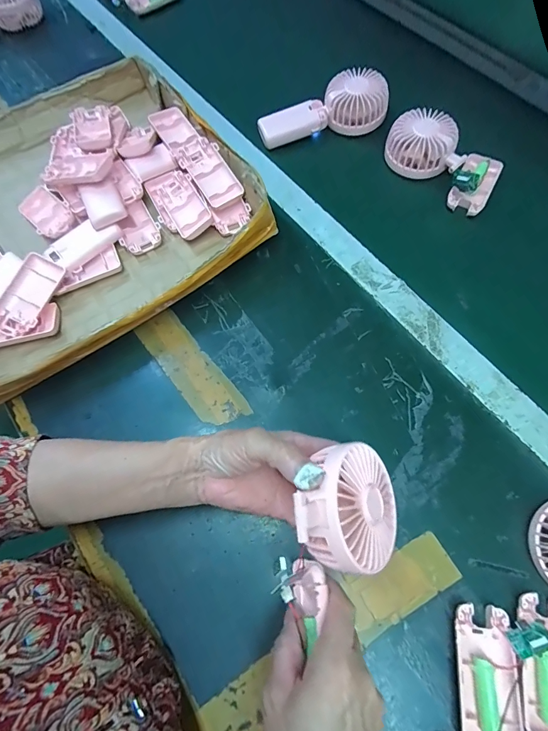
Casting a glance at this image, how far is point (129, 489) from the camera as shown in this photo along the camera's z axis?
301 mm

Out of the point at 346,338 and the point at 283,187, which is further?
the point at 283,187

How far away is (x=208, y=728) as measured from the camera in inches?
11.85

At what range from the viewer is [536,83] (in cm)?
55.5

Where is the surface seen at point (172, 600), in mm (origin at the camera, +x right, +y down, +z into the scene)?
(-90, 207, 337)

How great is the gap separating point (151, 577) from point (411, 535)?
0.239 meters

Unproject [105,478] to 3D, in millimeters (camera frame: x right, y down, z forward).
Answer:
(-131, 88, 297)

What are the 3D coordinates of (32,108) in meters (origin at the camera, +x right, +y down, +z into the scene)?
(-0.342, -0.364, 0.541)

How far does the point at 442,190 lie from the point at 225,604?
0.541 m

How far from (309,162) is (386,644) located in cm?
60.0

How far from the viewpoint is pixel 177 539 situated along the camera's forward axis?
35.6 centimetres

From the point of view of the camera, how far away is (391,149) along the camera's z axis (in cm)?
51.5

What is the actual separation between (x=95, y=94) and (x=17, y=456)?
537 mm

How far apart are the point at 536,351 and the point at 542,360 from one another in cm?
1.1

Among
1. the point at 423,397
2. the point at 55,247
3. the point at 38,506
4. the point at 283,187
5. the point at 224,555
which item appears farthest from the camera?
the point at 283,187

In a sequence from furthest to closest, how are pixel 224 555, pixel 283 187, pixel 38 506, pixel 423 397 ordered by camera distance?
pixel 283 187 → pixel 423 397 → pixel 224 555 → pixel 38 506

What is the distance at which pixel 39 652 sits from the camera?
0.689 ft

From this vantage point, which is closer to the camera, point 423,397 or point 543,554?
point 543,554

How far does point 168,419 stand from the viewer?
0.400 meters

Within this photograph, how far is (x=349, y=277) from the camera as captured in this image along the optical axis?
457 mm

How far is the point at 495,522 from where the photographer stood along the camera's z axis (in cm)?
35.4

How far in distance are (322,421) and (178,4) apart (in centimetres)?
85.5

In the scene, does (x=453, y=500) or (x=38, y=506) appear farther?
(x=453, y=500)
